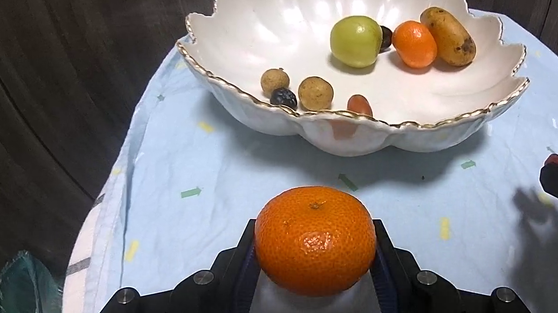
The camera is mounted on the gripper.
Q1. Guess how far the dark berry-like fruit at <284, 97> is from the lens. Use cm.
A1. about 19.2 centimetres

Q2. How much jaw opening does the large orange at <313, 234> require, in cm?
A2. about 4.4 centimetres

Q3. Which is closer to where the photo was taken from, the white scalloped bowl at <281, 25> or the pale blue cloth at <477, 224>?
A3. the pale blue cloth

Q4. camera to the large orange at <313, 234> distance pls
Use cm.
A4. about 8.8 centimetres

